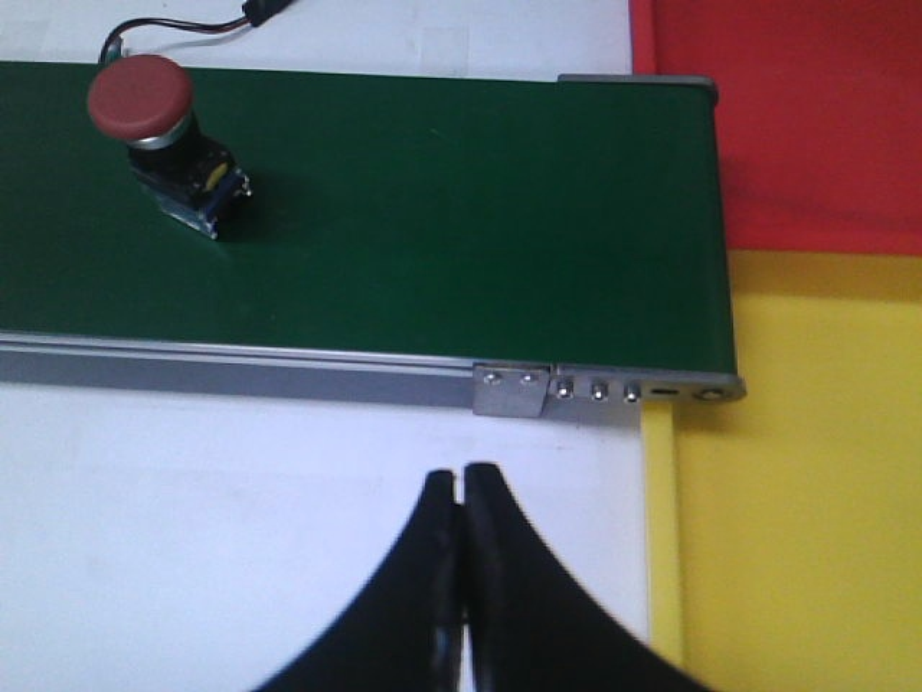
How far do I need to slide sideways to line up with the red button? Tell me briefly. Something like 0.120 m to the left.
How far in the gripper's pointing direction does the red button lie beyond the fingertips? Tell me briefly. 0.174 m more.
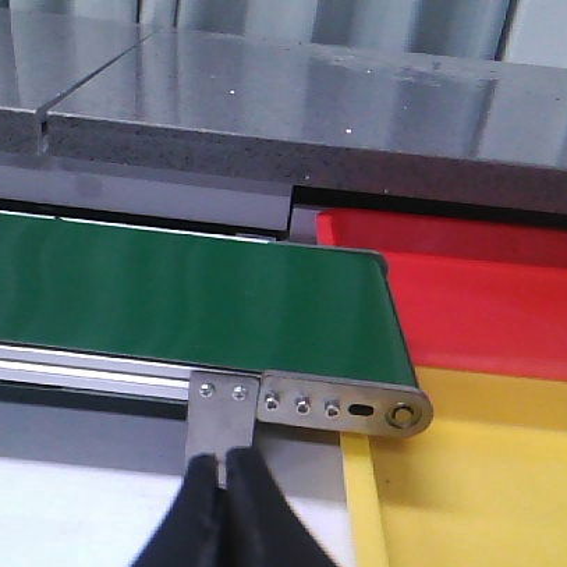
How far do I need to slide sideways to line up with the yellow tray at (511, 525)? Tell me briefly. Something like 0.140 m to the right.
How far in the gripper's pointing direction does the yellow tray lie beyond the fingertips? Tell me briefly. 0.186 m more.
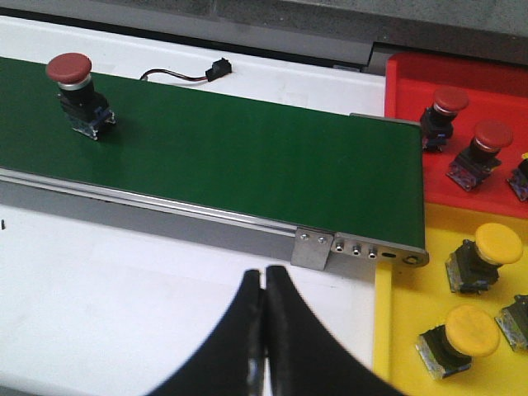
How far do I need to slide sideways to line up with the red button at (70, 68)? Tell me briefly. Something like 0.168 m to the left.
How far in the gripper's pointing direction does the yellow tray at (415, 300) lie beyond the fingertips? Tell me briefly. 0.229 m more.
